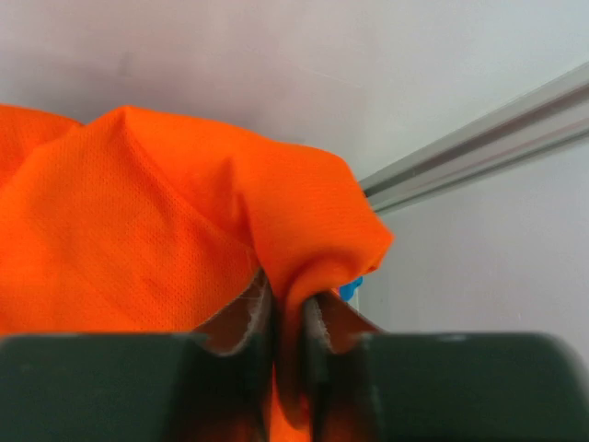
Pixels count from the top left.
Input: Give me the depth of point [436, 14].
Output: Somewhere near 14.8 centimetres.
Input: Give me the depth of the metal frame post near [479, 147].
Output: Somewhere near 24.1 centimetres.
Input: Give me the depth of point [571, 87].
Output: Somewhere near 18.8 centimetres.
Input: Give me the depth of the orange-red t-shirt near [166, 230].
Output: Somewhere near 16.4 centimetres.
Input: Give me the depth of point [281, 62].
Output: Somewhere near 17.6 centimetres.
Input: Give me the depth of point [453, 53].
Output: Somewhere near 17.0 centimetres.
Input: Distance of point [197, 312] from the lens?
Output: Roughly 15.9 centimetres.
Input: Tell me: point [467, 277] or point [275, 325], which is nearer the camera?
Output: Point [275, 325] is closer to the camera.
